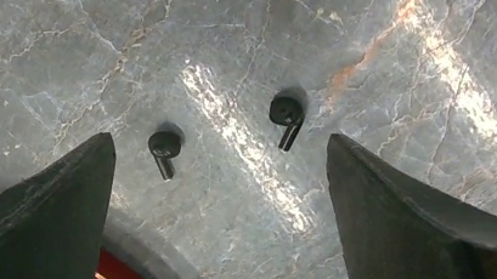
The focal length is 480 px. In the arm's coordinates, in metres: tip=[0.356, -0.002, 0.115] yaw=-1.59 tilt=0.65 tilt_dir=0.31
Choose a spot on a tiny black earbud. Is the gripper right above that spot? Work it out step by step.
Tiny black earbud: at (286, 110)
Spot straight below the gripper: (268, 68)
Gap right in the picture ≈ 0.010 m
Gap up in the picture ≈ -0.020 m
Picture right, in the arm's axes = (cos(yaw), sin(yaw)) = (cos(-1.59), sin(-1.59)) = (-0.019, -1.000)
Picture up, in the arm's axes = (-sin(yaw), cos(yaw)) = (1.000, -0.019)
Move = gap right * picture right + gap up * picture up = 0.010 * (-0.019, -1.000) + (-0.020) * (1.000, -0.019) = (-0.020, -0.010) m
Target = tip + move = (0.356, -0.002) + (-0.020, -0.010) = (0.336, -0.012) m
Distance to move = sqrt((-0.020)^2 + (-0.010)^2) = 0.022 m
Lined up (within 0.02 m)? 0.022 >= 0.02, so no
